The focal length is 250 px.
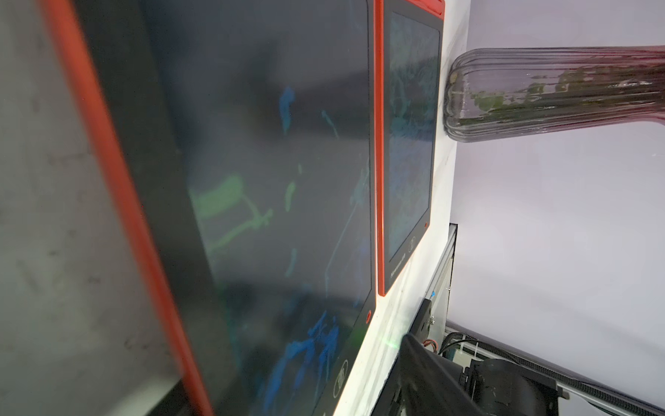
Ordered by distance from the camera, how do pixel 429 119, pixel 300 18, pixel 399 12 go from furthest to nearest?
pixel 429 119 > pixel 399 12 > pixel 300 18

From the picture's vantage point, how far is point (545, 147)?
0.430m

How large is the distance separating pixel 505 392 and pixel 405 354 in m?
0.272

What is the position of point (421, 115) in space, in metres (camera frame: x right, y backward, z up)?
(0.082, -0.238, 0.081)

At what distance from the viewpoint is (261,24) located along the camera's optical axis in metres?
0.074

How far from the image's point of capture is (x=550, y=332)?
550 mm

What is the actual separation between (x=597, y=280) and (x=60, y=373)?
67.4 centimetres

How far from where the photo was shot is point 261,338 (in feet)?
0.329

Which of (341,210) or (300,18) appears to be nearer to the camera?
(300,18)

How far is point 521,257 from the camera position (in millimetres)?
519

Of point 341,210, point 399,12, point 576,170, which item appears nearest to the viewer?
point 341,210

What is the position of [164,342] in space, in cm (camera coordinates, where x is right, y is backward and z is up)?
(-5.2, -7.5, -3.9)

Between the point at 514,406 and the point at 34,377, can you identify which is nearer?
the point at 34,377

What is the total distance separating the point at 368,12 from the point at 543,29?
39.6 centimetres

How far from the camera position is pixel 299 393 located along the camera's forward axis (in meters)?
0.126

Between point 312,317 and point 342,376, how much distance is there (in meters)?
0.072

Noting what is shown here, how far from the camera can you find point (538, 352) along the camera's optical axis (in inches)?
22.88

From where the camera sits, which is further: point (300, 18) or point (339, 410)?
point (339, 410)

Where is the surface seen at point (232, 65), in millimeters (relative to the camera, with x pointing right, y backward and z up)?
(-28, -68, 37)

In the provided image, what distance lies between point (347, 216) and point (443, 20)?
224 mm

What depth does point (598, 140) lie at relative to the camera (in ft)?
1.293

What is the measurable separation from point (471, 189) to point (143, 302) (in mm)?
561

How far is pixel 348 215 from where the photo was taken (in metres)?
0.149
